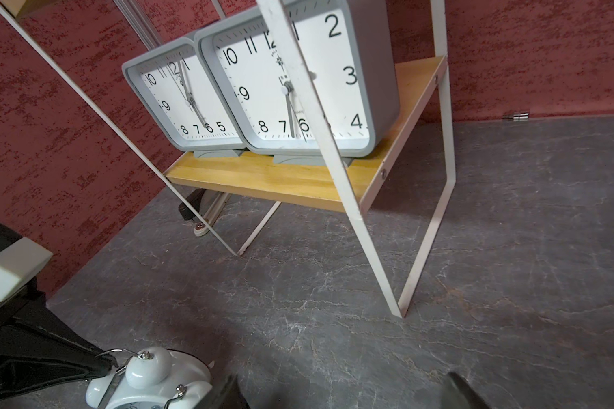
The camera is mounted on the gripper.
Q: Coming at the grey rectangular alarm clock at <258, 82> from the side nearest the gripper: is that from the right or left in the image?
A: Right
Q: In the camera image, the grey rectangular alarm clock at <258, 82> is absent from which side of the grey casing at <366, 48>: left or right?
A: Right
